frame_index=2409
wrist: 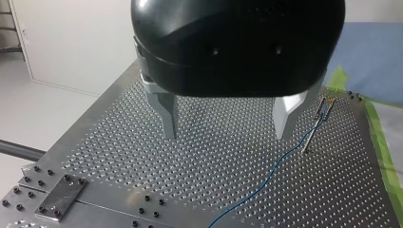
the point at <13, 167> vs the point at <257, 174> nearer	point at <257, 174>
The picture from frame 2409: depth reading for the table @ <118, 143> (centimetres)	70.6
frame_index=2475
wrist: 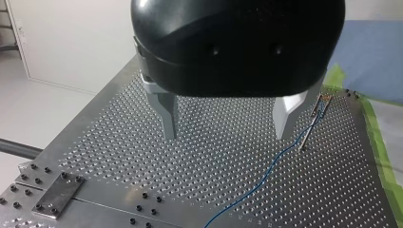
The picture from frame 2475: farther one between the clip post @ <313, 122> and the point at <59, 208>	clip post @ <313, 122>
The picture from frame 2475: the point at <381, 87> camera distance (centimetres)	119.1
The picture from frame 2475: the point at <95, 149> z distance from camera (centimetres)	67.3
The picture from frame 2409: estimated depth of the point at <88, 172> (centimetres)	62.5
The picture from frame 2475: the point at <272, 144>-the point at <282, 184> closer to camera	point at <282, 184>
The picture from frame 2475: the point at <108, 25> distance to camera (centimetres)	161.9
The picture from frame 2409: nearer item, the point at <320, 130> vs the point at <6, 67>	point at <320, 130>
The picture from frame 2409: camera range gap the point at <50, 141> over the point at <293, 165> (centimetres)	89.2
